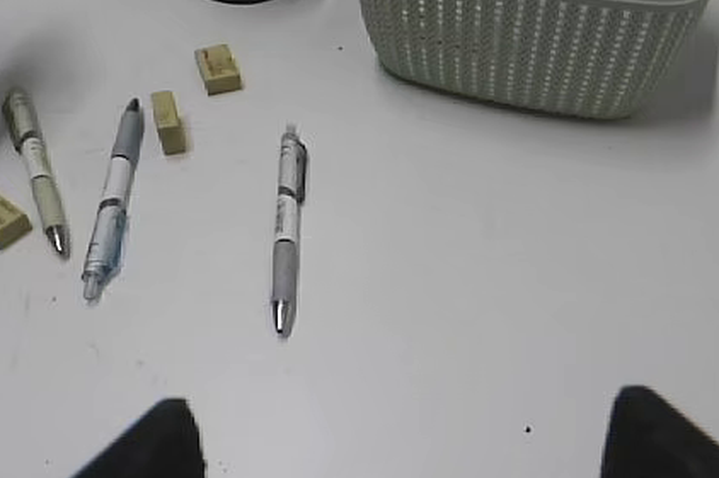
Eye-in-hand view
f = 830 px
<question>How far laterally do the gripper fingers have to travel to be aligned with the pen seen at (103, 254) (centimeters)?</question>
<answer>14.9 centimeters to the left to line up with the pen seen at (103, 254).</answer>
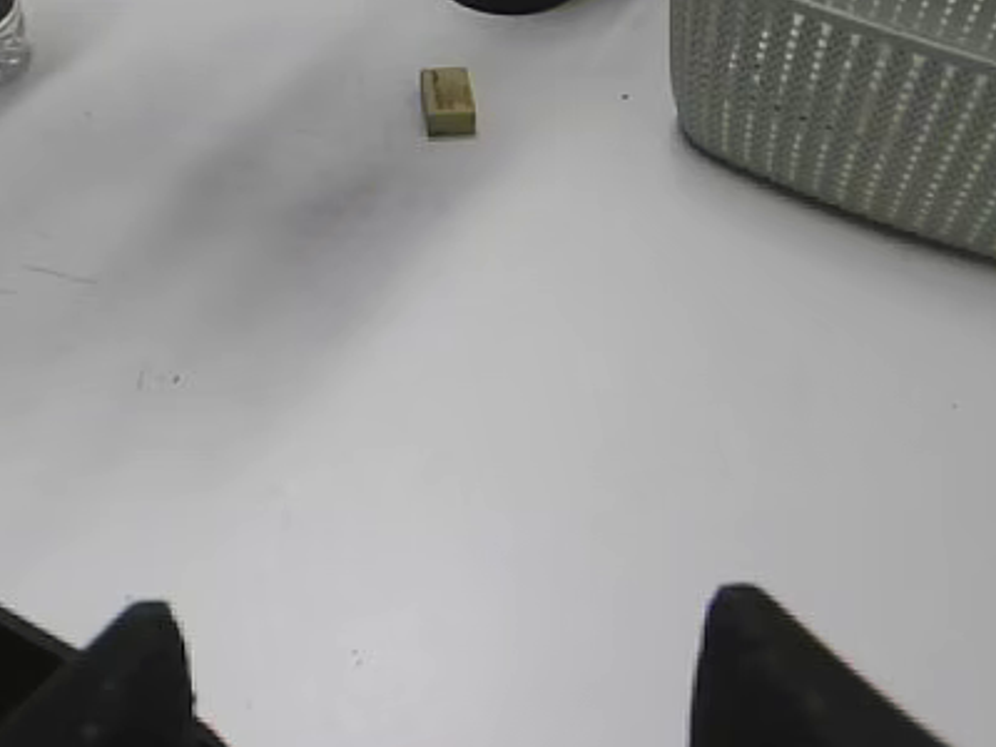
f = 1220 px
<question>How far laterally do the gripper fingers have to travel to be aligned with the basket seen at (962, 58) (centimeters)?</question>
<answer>17.8 centimeters to the right to line up with the basket seen at (962, 58).</answer>
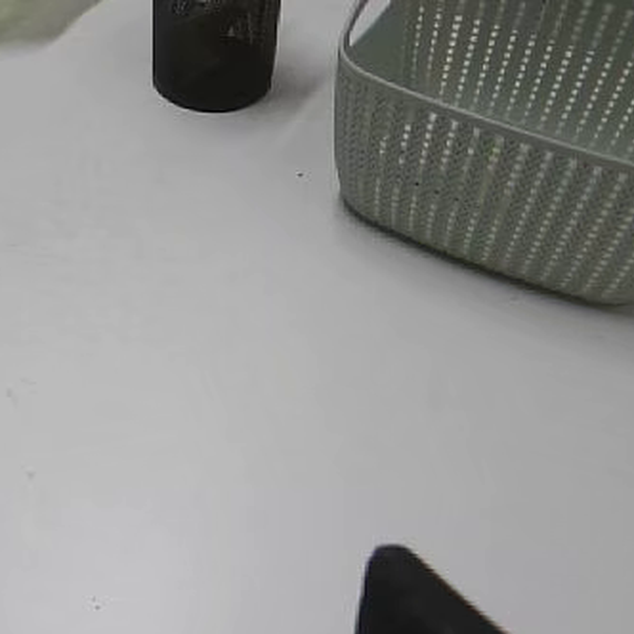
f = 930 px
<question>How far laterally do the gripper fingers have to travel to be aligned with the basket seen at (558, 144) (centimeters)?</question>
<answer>17.7 centimeters to the right to line up with the basket seen at (558, 144).</answer>
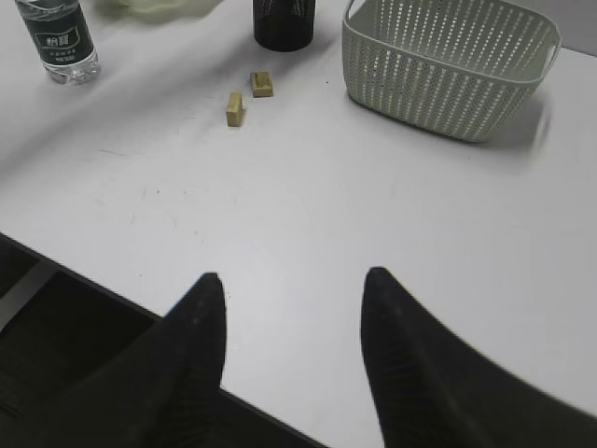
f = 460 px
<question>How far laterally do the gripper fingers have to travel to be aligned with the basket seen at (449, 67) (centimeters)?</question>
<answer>14.6 centimeters to the right to line up with the basket seen at (449, 67).</answer>
